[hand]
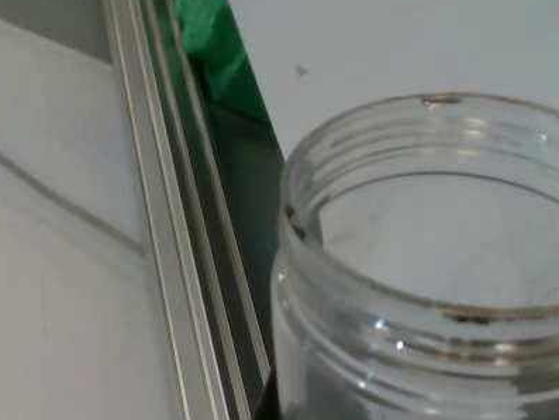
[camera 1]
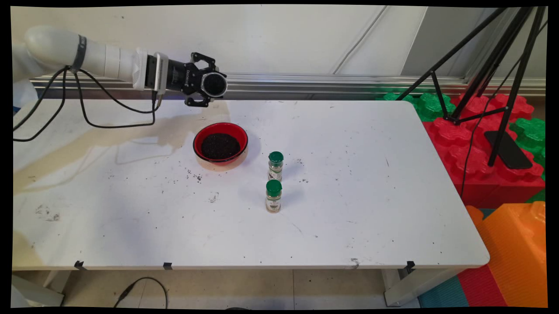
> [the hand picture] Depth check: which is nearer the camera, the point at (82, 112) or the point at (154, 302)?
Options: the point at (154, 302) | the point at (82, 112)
the point at (154, 302)
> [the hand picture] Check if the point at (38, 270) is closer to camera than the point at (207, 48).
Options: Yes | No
Yes
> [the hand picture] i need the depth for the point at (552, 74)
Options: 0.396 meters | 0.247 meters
0.396 meters
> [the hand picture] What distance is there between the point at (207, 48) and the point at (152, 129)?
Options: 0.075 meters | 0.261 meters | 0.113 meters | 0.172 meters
0.113 meters
